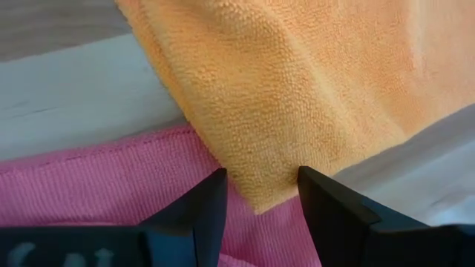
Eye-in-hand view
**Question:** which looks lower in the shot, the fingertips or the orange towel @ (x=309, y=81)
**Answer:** the fingertips

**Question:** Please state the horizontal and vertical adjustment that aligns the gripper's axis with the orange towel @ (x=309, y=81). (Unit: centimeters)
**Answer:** 2.5 cm right; 4.0 cm up

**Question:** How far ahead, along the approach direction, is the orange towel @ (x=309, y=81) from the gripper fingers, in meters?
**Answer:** 0.027 m

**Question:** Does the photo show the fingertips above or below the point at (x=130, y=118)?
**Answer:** below

